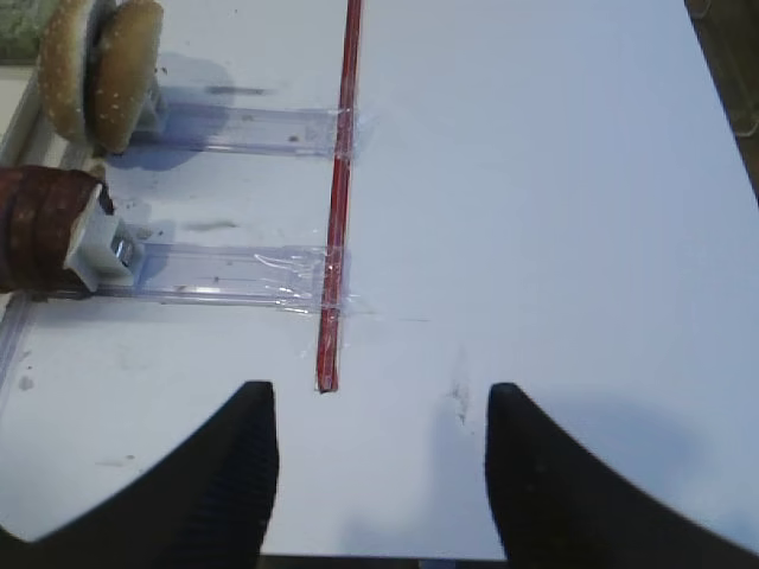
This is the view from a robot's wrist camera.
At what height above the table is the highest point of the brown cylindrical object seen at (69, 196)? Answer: 58 mm
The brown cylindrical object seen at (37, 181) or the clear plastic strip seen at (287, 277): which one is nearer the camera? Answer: The brown cylindrical object
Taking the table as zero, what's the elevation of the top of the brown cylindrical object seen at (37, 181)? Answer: 60 mm
